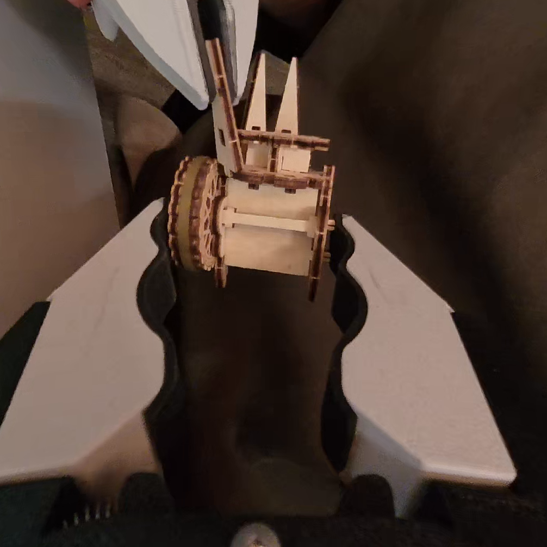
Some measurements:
Prompt: Say how far the wooden drum assembly at x=252, y=220 is from the thin wooden strip at x=222, y=107. (in centimeters)
Response: 3.2 centimeters

Prompt: If you stretched a string from the point at x=496, y=473 straight to the point at x=305, y=488, how long would it be? (in centimeters)
Response: 12.6 centimeters

Prompt: Compute the depth of the wooden drum assembly at x=252, y=220 in camera coordinates. (in centimeters)
Response: 12.5 centimeters

Prompt: Need depth of the thin wooden strip at x=222, y=107 from the camera. (in centimeters)
Response: 10.8 centimeters

Prompt: Give me the range from the camera to the point at x=305, y=488. (in centimeters)
Response: 17.6 centimeters

